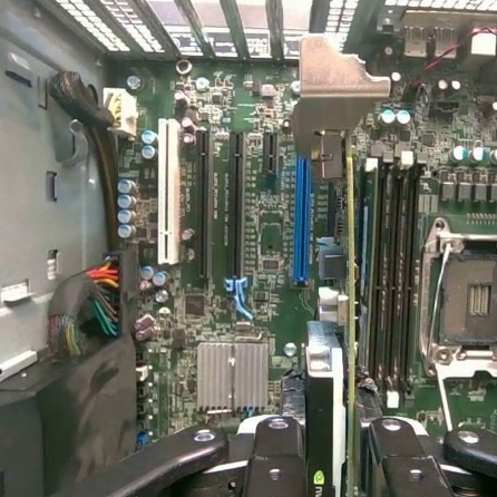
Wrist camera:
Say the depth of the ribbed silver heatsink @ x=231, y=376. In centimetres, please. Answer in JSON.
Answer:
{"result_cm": 28.0}
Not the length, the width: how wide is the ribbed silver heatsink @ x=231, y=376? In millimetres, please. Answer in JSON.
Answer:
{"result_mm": 45}
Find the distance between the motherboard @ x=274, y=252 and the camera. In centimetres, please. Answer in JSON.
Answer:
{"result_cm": 27.9}
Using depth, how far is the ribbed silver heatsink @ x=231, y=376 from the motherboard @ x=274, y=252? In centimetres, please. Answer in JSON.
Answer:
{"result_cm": 8.4}
